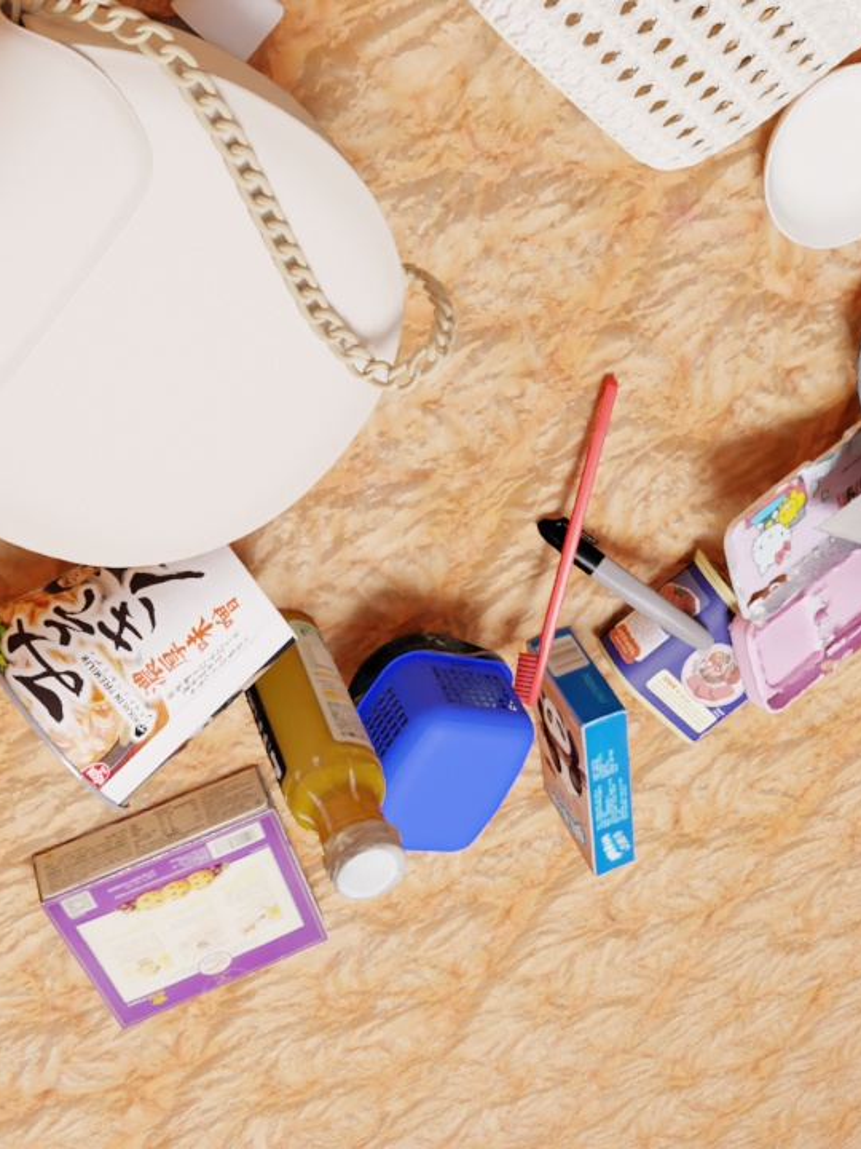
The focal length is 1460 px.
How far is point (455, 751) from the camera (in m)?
0.820
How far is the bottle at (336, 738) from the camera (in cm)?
79.2
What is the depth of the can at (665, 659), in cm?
98.1
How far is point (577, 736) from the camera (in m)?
0.952
